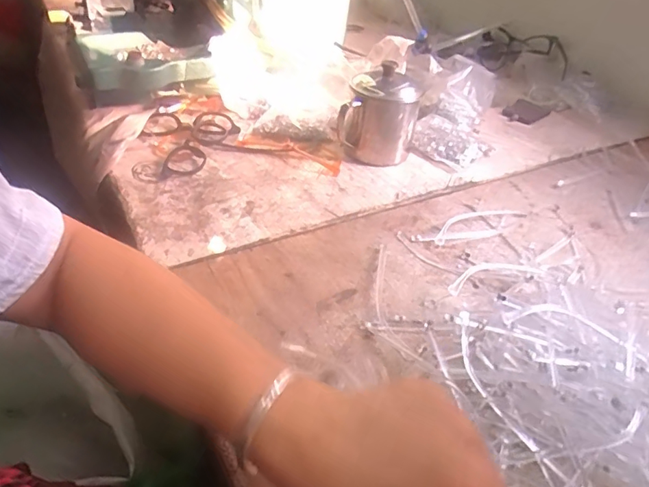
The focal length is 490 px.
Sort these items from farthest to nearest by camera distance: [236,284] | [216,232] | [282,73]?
[282,73], [216,232], [236,284]

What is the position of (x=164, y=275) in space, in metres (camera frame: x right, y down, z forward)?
(-0.108, 0.021, 0.327)

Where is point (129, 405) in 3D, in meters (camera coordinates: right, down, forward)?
(-0.301, 0.249, 0.747)

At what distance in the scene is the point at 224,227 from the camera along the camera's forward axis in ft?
1.794

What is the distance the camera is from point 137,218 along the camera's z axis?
540 millimetres

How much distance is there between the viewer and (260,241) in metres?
0.536

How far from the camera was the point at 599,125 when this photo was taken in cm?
87.4

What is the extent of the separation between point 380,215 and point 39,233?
15.72 inches

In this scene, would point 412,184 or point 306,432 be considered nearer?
point 306,432

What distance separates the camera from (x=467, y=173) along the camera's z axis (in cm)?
71.1

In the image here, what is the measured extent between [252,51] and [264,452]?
2.286 ft

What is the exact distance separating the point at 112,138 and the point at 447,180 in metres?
0.445

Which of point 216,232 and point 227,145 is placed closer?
point 216,232

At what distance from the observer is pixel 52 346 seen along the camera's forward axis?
0.747 metres

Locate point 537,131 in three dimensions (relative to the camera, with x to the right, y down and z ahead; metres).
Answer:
(0.360, -0.190, 0.852)

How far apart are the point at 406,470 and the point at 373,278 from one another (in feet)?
0.945

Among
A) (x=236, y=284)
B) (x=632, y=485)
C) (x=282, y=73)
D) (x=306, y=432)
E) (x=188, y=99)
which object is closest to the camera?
(x=306, y=432)

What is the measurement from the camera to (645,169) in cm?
77.5

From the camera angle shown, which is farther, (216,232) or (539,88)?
(539,88)

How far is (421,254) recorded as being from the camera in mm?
558

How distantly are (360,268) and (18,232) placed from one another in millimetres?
328

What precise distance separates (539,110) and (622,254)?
16.24 inches

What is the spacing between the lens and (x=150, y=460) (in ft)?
2.373
